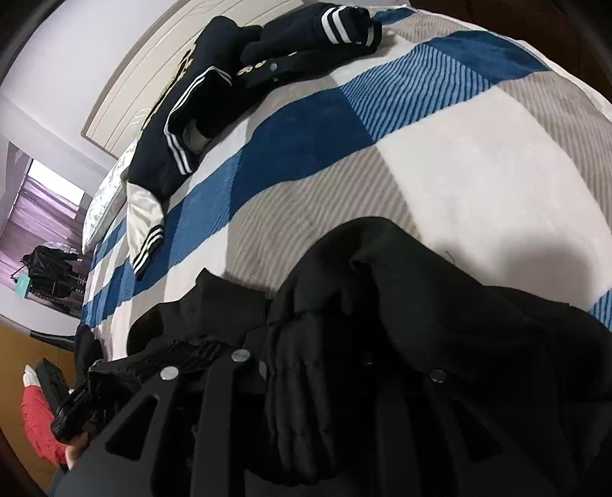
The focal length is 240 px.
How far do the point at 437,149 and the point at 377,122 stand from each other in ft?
0.226

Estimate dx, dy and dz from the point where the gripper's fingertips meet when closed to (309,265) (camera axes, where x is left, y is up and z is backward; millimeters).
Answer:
(-1, 32, 22)

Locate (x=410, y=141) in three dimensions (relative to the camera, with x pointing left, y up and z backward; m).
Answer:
(-0.083, 0.091, -0.158)

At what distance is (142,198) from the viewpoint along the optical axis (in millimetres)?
390

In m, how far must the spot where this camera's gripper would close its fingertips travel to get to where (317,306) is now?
0.040

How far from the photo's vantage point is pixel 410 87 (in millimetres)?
177

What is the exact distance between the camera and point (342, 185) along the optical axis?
7.02 inches

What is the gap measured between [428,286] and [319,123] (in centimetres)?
21.3

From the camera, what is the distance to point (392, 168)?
0.160m

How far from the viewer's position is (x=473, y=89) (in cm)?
13.2

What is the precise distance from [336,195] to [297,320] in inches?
4.55

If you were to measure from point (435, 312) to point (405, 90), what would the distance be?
0.721 ft

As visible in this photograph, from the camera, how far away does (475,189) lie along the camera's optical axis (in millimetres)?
118

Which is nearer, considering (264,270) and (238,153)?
(264,270)

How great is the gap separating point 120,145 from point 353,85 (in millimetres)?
1849

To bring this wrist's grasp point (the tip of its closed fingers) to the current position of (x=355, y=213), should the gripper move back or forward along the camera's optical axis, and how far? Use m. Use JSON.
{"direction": "forward", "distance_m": 0.032}

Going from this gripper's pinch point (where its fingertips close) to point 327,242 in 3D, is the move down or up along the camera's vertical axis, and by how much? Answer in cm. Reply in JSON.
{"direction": "up", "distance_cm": 4.3}

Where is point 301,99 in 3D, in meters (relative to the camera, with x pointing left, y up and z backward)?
(0.005, 0.212, -0.269)

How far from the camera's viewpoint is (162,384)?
2.43 inches

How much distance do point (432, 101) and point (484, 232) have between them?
135mm

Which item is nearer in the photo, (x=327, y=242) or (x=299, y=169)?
(x=327, y=242)

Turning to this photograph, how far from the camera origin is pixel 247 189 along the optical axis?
9.81 inches

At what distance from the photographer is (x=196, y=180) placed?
0.363 metres

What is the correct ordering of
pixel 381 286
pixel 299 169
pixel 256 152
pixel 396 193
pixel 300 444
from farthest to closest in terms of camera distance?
pixel 256 152 > pixel 299 169 > pixel 396 193 > pixel 381 286 > pixel 300 444

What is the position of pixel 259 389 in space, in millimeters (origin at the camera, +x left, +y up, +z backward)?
(16, -45, -69)

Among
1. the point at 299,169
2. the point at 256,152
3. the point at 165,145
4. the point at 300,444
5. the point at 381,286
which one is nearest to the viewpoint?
the point at 300,444

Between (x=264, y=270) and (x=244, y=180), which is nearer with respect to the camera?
(x=264, y=270)
